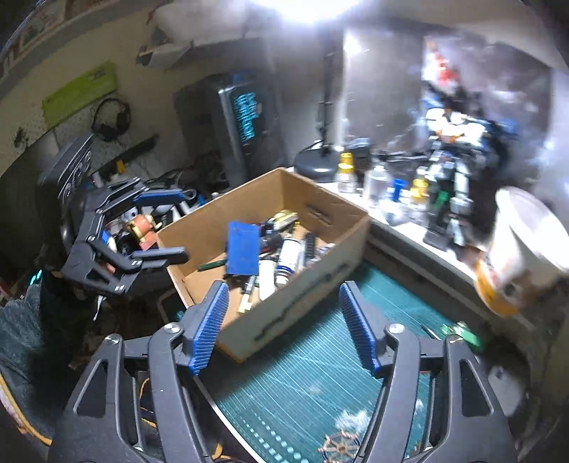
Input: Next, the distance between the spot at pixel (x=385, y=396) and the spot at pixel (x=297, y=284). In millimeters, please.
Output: 244 mm.
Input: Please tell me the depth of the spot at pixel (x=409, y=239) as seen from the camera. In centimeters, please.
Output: 32.7 cm.
